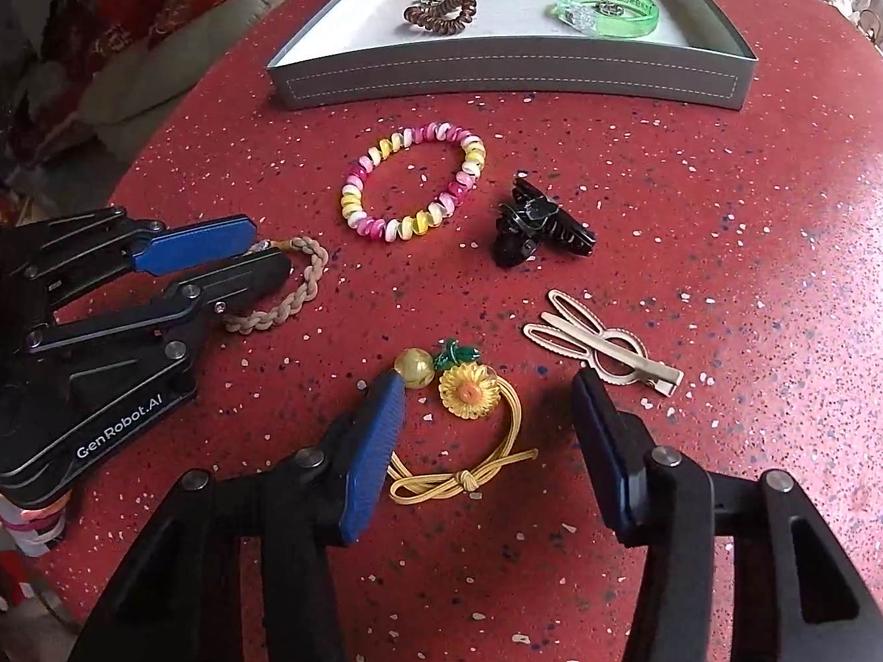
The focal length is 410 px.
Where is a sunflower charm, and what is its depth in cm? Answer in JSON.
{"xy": [468, 391], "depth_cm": 12.3}
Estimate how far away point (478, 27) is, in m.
0.25
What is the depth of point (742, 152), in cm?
17.2
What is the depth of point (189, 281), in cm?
11.5
